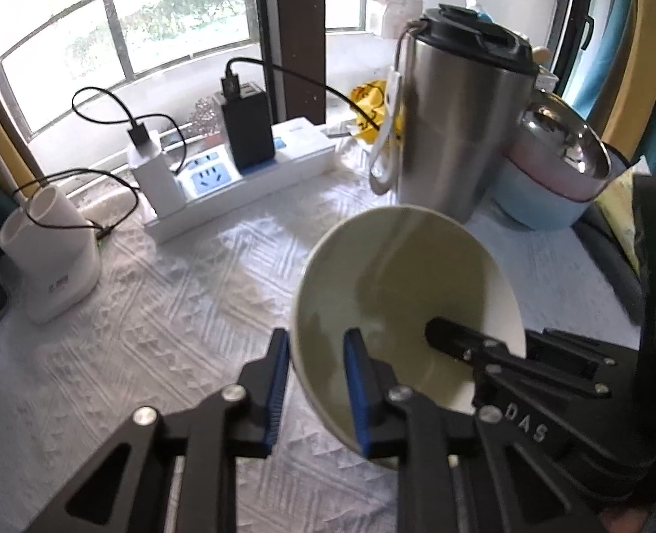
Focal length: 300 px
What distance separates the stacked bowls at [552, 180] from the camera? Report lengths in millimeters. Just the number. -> 167
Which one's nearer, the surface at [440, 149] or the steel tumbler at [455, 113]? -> steel tumbler at [455, 113]
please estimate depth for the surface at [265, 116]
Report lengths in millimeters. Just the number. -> 208
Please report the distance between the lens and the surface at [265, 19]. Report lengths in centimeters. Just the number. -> 27.2
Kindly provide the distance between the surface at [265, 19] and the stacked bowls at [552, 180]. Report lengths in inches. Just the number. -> 14.5
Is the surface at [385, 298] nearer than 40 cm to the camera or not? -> Yes
